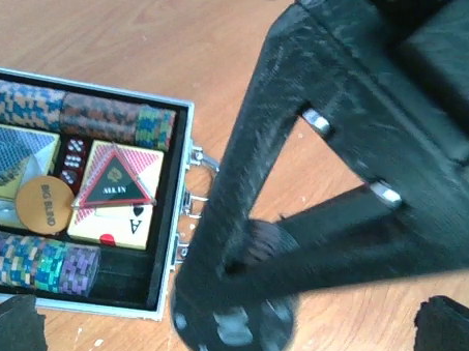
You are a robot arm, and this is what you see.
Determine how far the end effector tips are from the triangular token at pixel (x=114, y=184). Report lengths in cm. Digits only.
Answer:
27.6
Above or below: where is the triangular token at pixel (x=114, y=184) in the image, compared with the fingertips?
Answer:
above
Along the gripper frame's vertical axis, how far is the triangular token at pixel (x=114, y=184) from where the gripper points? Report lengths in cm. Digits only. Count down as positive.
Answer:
8.4
